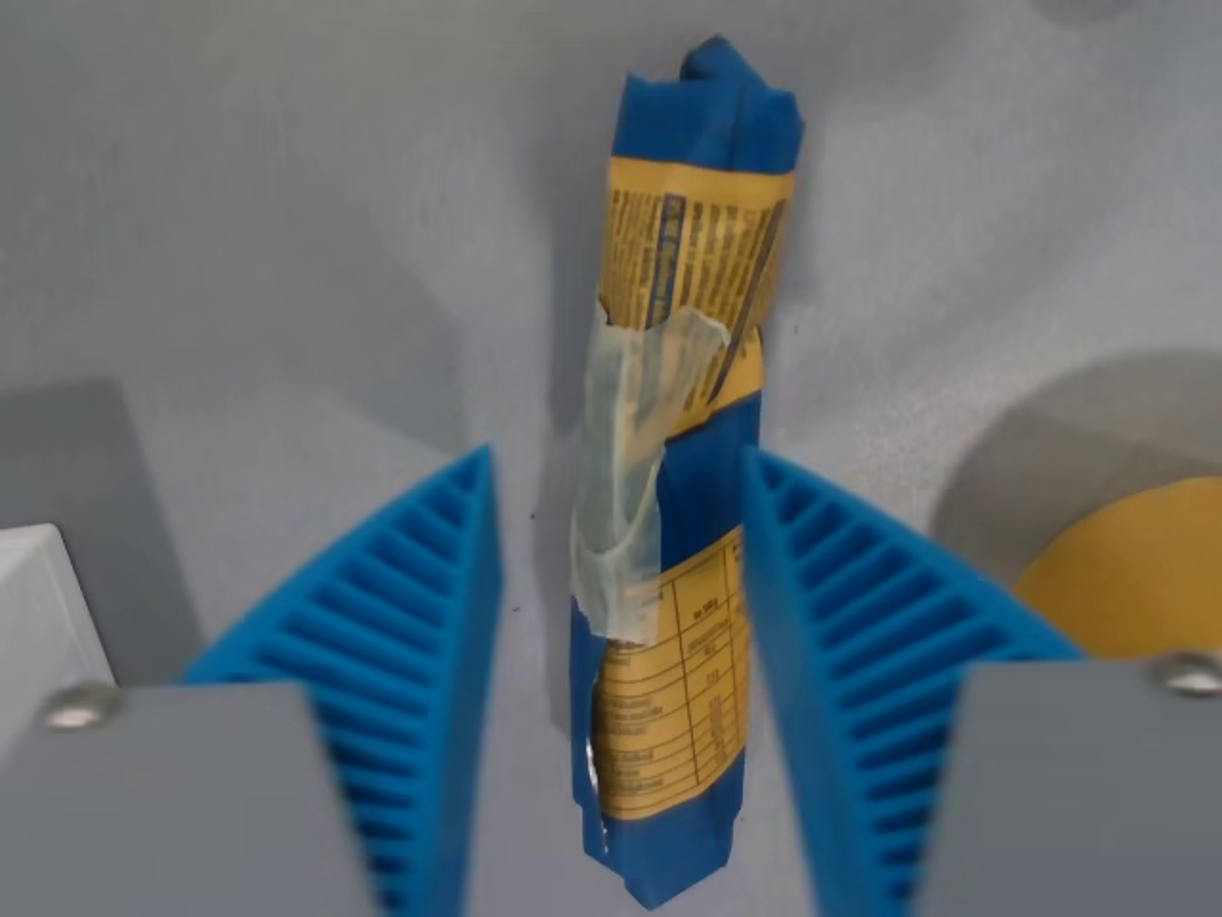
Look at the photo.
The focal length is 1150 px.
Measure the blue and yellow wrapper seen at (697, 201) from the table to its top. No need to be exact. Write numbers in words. four centimetres
